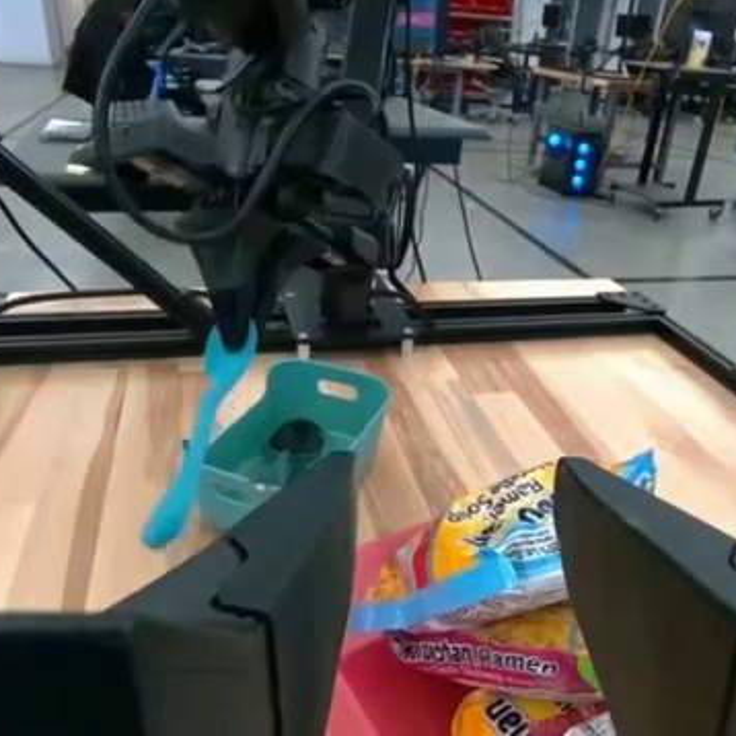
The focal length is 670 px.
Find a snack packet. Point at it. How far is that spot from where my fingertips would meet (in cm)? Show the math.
Where the fingertips would meet: at (462, 484), depth ≈ 10.9 cm
Snack packet: at (471, 574), depth ≈ 27.1 cm
Ahead = object depth - fingertip depth = 27.1 - 10.9 = 16.2 cm
Right of the fingertips ≈ 1.9 cm
Down from the fingertips ≈ 6.4 cm
Distance = √(ahead² + right² + down²) = √(16.2² + 1.9² + 6.4²) = 17.5 cm
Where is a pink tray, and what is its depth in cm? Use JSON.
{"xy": [393, 702], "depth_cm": 33.8}
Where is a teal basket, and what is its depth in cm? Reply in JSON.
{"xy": [329, 395], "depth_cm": 53.3}
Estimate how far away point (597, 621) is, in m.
0.088
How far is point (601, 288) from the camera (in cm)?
86.8
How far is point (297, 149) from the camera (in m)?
0.355
